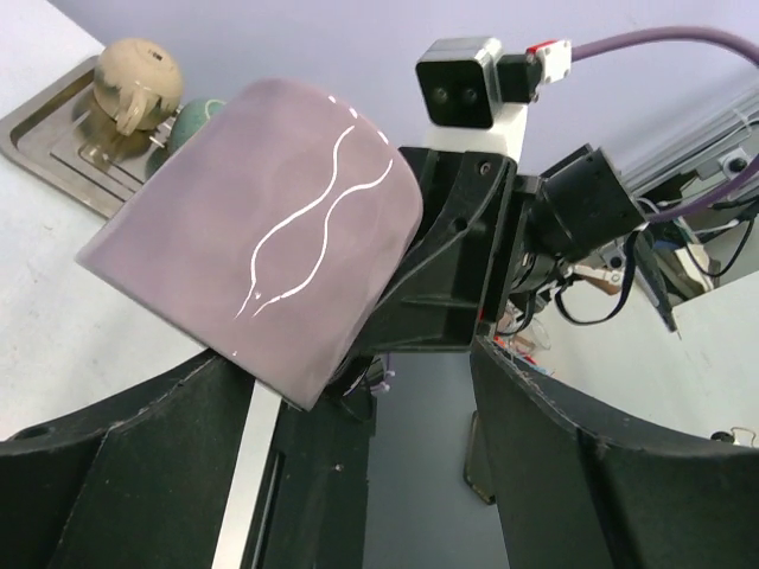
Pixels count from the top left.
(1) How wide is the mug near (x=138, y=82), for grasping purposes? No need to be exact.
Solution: About 11 cm.
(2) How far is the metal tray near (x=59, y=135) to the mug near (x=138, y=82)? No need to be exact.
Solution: About 11 cm apart.
